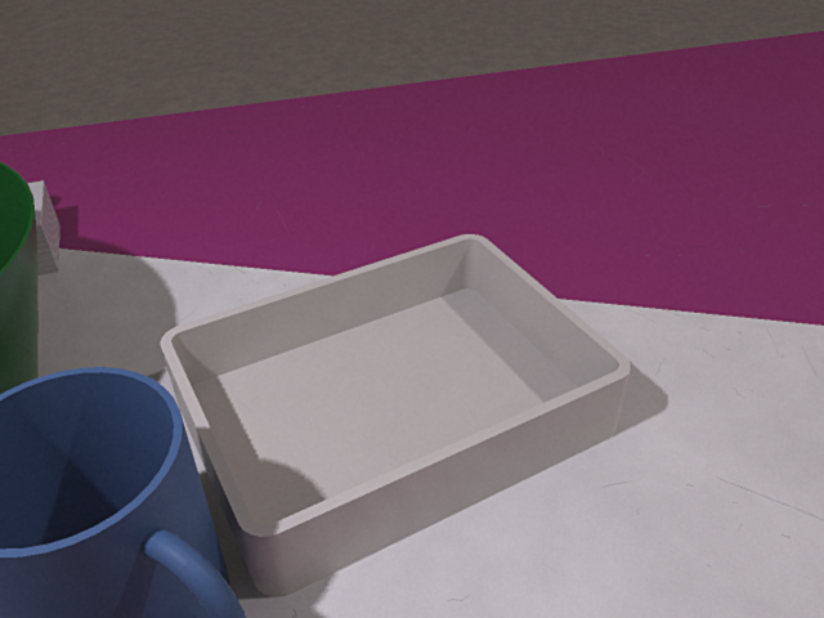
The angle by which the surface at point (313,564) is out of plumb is 0°.
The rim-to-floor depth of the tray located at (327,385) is 1.5 inches.
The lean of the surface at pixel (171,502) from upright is 0°.
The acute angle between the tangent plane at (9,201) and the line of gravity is 15°.
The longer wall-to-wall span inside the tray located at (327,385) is 7.5 inches.
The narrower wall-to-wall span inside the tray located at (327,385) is 5.4 inches.
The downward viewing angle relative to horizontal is 38°.
